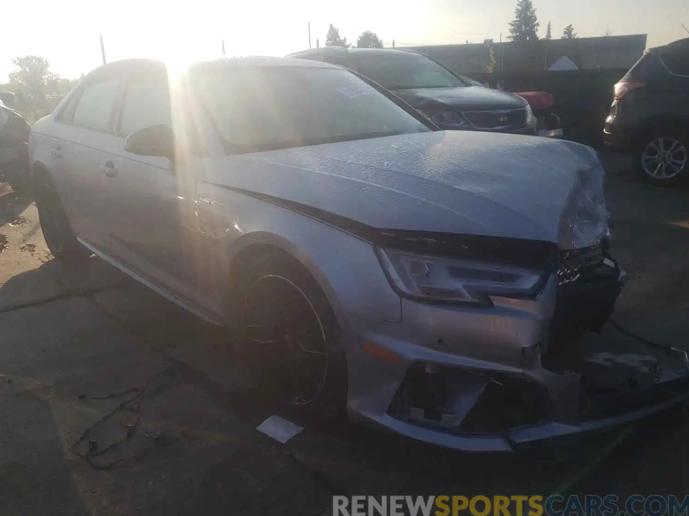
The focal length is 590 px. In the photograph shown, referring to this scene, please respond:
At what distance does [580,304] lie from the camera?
209 centimetres

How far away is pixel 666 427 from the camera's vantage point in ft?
7.92

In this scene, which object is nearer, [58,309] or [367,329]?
[367,329]

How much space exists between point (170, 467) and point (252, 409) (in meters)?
0.48

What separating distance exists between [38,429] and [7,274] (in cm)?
262

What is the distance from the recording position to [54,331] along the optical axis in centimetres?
365

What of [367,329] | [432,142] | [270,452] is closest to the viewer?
[367,329]

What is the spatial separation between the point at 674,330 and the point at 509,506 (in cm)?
135

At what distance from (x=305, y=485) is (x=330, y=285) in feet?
2.51

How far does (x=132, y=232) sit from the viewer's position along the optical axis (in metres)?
3.42

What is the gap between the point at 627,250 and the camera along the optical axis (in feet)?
15.5

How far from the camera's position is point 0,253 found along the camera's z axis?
5.33 metres

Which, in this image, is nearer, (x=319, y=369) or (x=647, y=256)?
(x=319, y=369)

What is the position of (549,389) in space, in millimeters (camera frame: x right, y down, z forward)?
(660, 423, 1886)

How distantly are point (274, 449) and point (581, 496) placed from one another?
117cm

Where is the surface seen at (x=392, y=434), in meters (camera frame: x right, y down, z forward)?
(0.17, 0.61, 2.01)

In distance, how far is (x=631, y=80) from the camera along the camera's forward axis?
7077 mm

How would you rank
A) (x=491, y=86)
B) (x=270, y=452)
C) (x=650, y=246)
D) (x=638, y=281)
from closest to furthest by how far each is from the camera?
(x=270, y=452), (x=638, y=281), (x=650, y=246), (x=491, y=86)

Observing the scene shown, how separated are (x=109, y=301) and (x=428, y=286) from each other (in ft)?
9.57

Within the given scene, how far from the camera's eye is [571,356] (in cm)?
205

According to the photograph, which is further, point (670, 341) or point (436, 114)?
point (436, 114)

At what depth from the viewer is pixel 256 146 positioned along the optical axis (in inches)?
111

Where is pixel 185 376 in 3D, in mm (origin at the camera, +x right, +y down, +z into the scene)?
(-829, 616, 3043)
